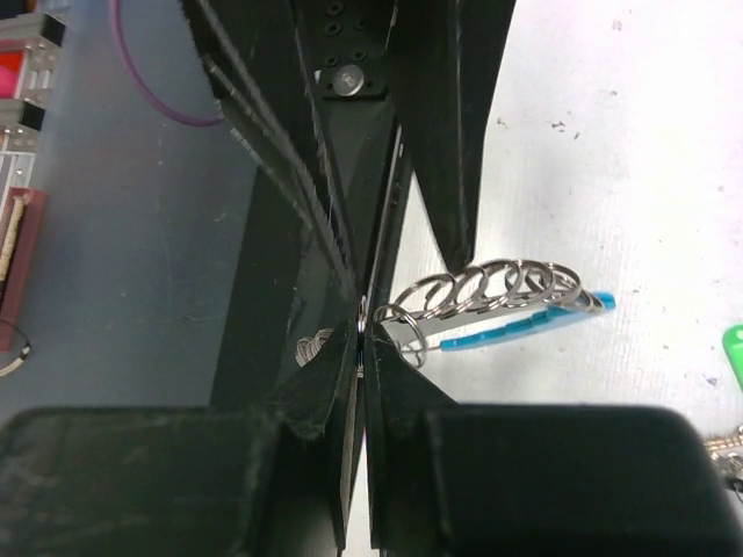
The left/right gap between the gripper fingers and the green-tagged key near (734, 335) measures 0.228 m right.
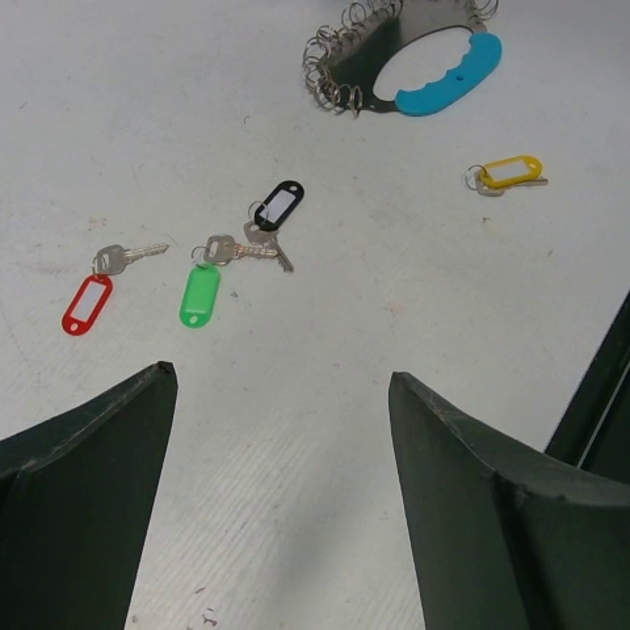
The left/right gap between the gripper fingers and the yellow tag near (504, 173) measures 0.159 m right.
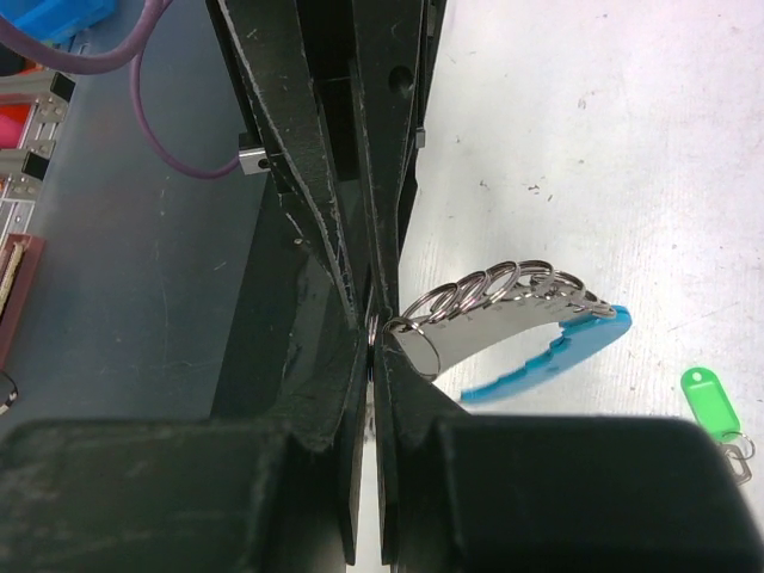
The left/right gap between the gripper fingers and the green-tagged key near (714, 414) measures 0.224 m right.
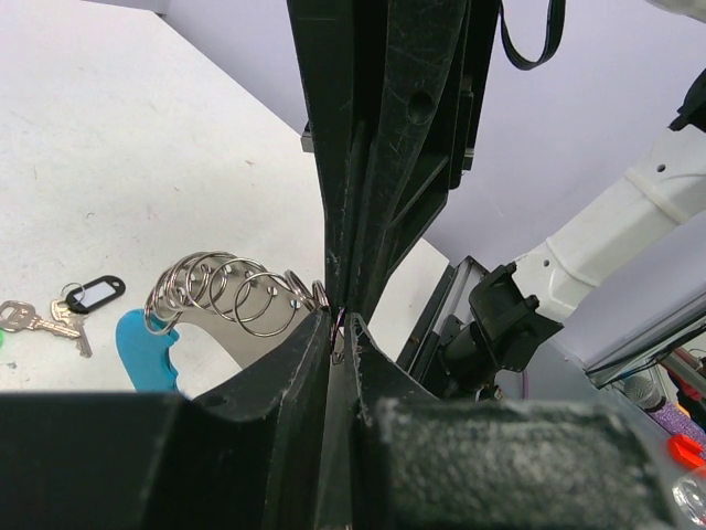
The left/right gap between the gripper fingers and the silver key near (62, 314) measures 0.209 m left.
